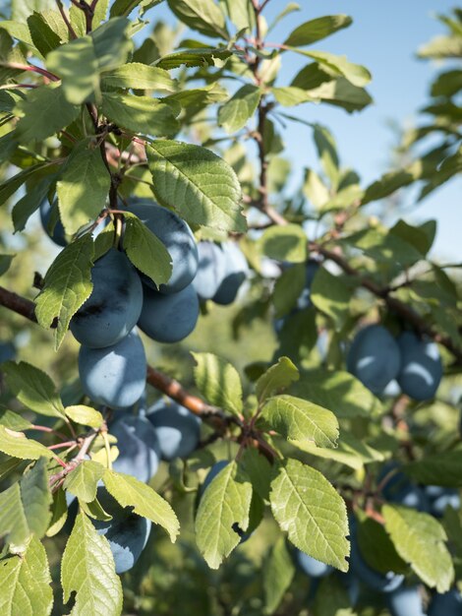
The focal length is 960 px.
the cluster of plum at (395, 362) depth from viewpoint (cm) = 67.3
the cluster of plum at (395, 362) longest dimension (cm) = 6.8
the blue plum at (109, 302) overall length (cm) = 4.6
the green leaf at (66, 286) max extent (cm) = 5.3
